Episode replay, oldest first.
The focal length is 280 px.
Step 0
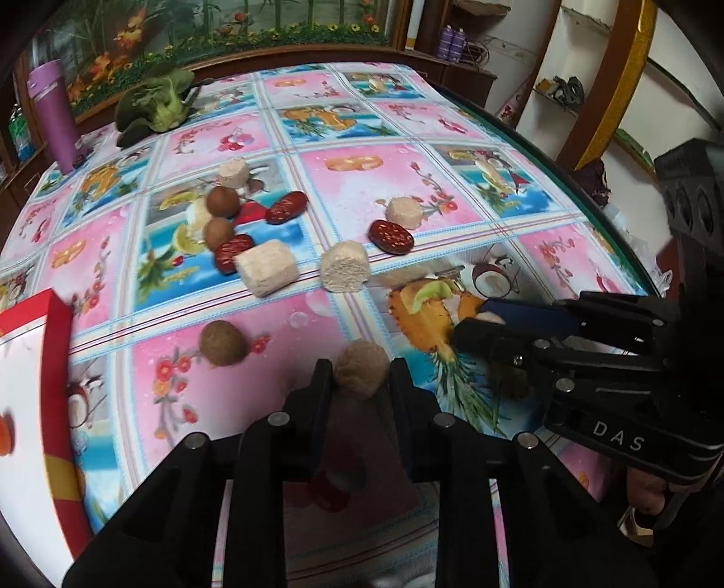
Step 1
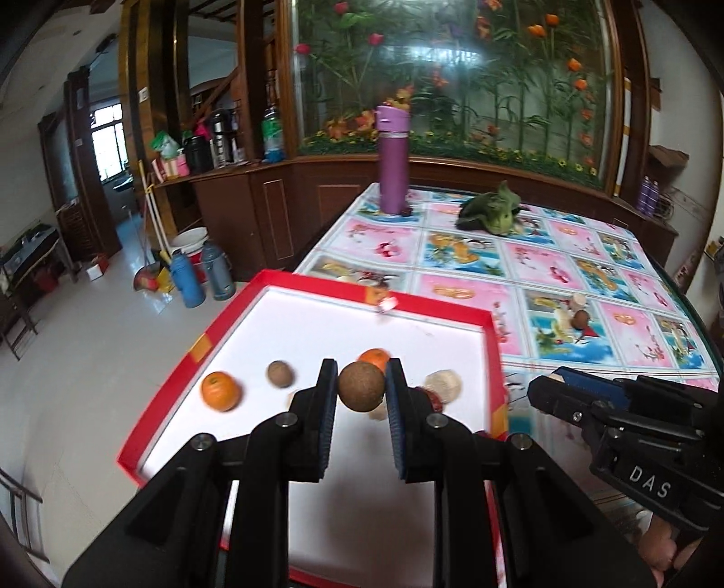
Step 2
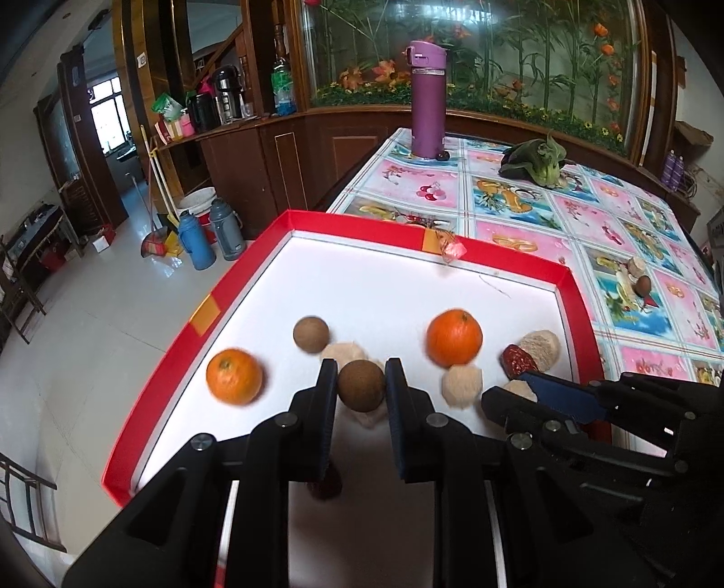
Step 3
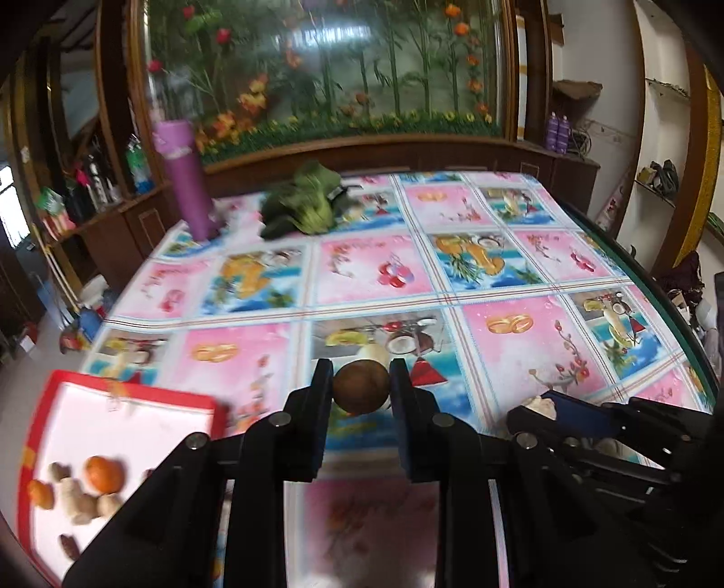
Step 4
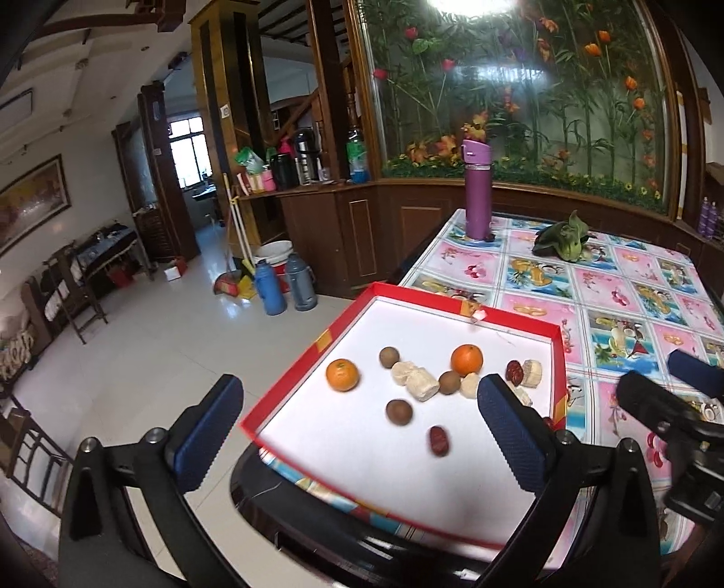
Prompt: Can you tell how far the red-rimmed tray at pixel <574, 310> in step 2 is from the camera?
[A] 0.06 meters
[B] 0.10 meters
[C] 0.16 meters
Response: C

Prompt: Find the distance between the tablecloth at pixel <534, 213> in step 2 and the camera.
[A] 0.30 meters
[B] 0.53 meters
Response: A

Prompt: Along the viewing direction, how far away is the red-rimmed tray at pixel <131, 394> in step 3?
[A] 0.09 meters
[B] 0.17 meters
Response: B

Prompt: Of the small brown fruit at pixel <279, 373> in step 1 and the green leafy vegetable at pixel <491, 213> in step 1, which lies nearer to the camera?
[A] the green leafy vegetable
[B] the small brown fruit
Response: B

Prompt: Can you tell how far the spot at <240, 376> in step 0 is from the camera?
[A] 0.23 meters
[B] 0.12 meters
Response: B

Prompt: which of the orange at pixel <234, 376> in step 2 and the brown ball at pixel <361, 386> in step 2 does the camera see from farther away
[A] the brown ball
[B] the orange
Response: B

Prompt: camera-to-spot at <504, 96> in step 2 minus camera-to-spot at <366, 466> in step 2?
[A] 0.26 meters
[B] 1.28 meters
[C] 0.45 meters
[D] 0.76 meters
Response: D

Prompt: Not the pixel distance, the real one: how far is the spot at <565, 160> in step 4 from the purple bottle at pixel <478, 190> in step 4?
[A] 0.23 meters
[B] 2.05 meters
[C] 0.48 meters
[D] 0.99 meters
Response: D

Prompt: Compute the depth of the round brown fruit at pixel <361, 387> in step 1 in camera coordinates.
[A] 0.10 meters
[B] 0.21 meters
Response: A

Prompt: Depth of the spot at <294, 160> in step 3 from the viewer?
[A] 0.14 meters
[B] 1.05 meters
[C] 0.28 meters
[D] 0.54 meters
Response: B

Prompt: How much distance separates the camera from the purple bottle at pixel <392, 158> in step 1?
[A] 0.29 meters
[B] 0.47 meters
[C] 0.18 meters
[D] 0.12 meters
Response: B

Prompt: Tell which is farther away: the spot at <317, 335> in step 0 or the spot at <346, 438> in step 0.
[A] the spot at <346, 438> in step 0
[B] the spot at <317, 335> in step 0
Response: B

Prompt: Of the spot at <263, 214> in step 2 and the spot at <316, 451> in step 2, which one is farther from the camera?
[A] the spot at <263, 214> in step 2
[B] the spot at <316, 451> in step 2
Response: A

